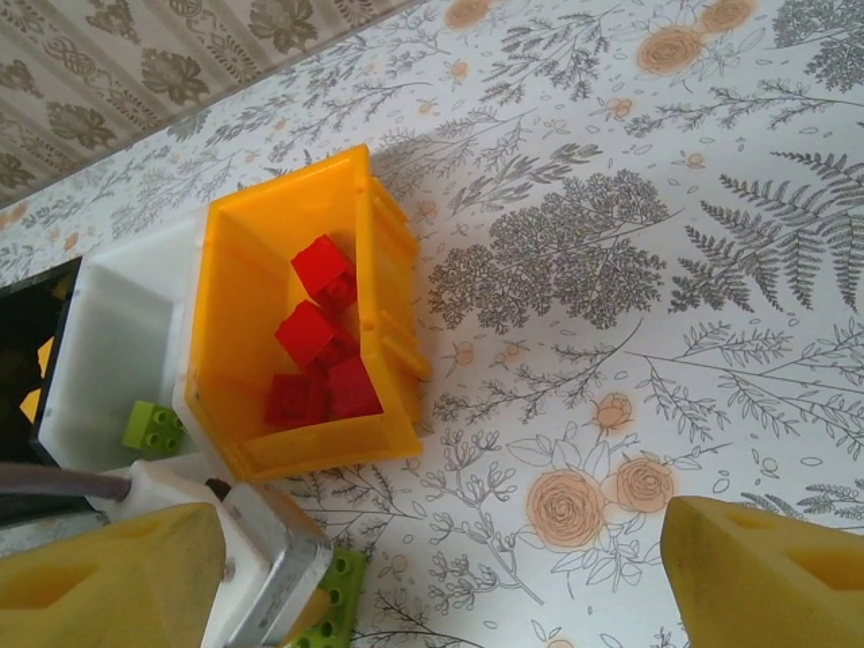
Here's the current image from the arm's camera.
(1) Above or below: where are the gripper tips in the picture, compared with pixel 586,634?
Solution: Above
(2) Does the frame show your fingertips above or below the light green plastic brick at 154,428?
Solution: Below
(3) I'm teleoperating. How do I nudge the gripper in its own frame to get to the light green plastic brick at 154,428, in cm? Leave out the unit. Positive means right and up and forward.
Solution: (-19.6, -14.9, 23.2)
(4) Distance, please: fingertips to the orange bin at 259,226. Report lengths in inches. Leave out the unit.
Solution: 12.2
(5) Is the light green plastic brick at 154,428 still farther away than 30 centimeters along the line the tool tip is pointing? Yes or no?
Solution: No
